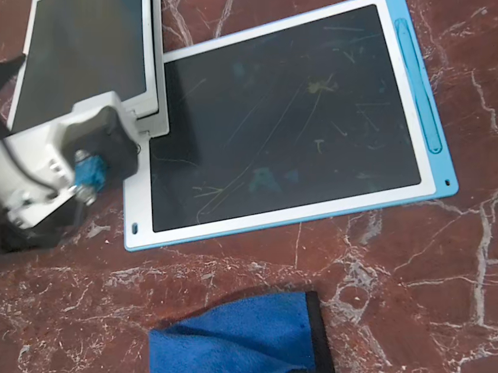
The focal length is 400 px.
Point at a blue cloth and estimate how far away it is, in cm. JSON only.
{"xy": [224, 356], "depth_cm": 29.8}
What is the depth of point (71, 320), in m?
0.37
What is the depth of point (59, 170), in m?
0.24
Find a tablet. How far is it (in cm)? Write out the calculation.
Pixel: (307, 134)
Edges: (258, 27), (293, 222)
Apparent size = sqrt((293 - 258)^2 + (222 - 27)^2) = 198 px
True size: about 18.8 cm
Distance = focal length * true size / apparent size = 400 * 18.8 / 198 = 38.0 cm
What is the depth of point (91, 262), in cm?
38.3
